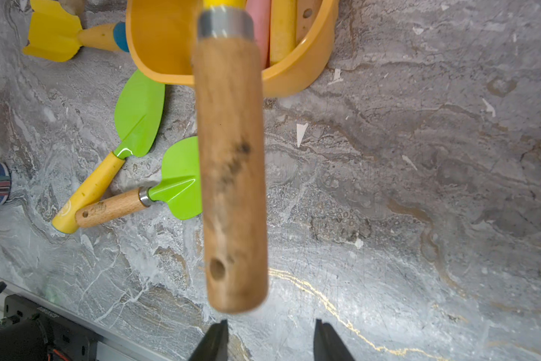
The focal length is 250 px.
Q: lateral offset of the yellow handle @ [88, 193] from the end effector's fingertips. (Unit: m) 0.206 metres left
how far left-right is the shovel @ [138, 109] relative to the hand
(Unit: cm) 14.9 centimetres left
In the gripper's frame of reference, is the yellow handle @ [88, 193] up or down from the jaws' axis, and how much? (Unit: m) 0.037 metres down
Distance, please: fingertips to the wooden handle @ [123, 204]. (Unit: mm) 229 millimetres
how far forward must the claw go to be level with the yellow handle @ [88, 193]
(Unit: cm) 18.5 centimetres
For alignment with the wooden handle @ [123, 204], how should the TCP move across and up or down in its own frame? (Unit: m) 0.156 metres left, 0.038 metres down
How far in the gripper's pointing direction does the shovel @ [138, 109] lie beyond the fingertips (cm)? 22.1 centimetres
